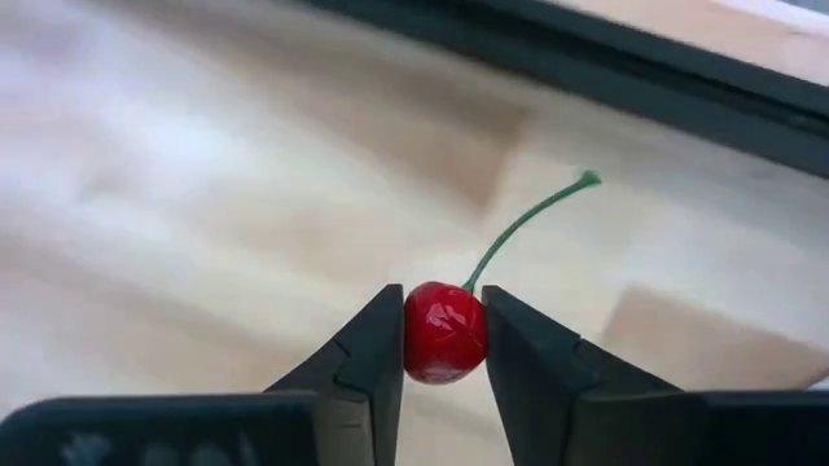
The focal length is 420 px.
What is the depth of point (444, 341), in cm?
9.8
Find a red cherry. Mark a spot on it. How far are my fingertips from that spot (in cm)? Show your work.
Where the fingertips would meet: at (452, 303), depth ≈ 10.9 cm
Red cherry: at (444, 342), depth ≈ 9.8 cm
Ahead = object depth - fingertip depth = 9.8 - 10.9 = -1.1 cm
Right of the fingertips ≈ -0.3 cm
Down from the fingertips ≈ 0.7 cm
Total distance = √(ahead² + right² + down²) = √((-1.1)² + (-0.3)² + 0.7²) = 1.3 cm
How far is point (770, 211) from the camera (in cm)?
13.6
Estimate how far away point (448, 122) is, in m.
0.15
